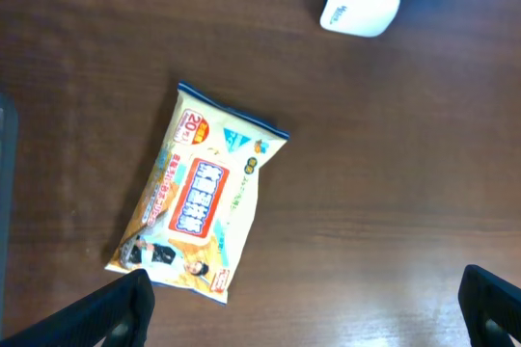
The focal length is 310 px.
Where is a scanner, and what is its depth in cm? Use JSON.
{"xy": [358, 14], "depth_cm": 39.0}
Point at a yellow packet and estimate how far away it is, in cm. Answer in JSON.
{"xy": [197, 201], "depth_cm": 34.8}
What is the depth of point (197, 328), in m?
0.375
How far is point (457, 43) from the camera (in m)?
0.474
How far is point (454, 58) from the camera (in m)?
0.472
